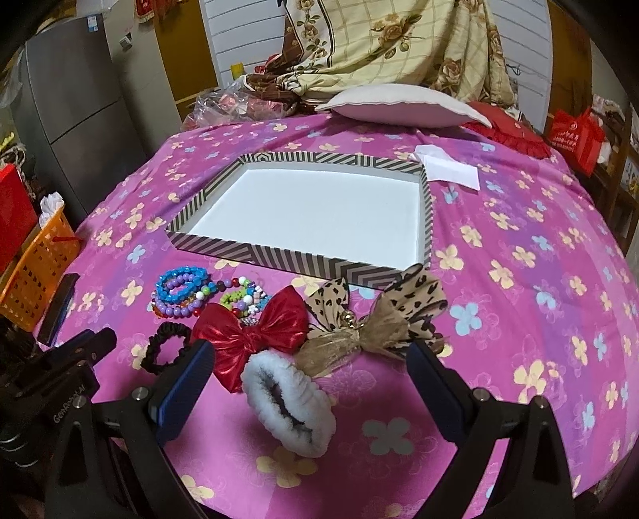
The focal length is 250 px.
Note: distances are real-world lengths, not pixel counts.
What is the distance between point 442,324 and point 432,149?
1.230 feet

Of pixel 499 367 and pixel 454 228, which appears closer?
pixel 499 367

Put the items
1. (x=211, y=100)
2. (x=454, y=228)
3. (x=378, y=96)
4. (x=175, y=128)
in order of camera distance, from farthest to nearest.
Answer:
(x=175, y=128), (x=211, y=100), (x=378, y=96), (x=454, y=228)

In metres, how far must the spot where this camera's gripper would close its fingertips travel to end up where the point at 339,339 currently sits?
0.06

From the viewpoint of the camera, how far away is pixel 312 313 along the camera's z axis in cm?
22.8

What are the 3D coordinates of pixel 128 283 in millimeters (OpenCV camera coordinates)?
(-266, 15, 291)

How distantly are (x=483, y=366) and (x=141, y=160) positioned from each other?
1.74 metres

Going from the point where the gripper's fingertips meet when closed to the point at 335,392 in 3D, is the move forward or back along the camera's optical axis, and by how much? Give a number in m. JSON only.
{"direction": "forward", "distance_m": 0.053}

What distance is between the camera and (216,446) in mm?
158

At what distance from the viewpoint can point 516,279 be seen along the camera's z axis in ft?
0.71

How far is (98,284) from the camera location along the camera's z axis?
303mm

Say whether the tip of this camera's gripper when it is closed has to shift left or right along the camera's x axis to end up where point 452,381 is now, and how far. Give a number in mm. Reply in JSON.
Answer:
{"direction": "right", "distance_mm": 52}

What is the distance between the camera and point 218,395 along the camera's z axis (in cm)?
18.9

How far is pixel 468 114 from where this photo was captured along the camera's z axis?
38.5 cm

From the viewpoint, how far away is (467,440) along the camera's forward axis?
4.5cm

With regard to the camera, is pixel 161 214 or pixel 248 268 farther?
pixel 161 214

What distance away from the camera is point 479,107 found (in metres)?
0.54

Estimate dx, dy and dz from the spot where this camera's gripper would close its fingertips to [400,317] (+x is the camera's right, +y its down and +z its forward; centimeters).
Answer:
(5.7, -0.9, 1.5)

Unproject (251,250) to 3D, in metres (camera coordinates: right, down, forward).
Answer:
(-0.062, -0.024, 0.257)

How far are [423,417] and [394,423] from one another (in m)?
0.02

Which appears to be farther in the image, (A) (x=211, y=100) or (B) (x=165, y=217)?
(A) (x=211, y=100)

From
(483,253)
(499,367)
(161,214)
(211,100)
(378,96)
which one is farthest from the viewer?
(211,100)

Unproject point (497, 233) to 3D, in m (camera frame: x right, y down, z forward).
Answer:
(0.270, -0.056, 0.269)

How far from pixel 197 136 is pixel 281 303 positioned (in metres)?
0.79

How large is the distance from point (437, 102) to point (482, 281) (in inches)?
17.72

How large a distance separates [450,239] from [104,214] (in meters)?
0.77

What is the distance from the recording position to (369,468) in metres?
0.14
